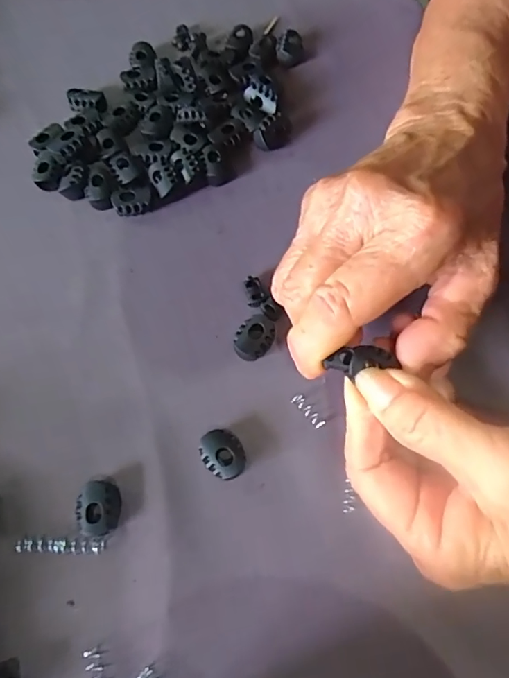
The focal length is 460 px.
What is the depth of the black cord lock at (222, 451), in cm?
20.4
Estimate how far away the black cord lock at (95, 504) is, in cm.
19.6
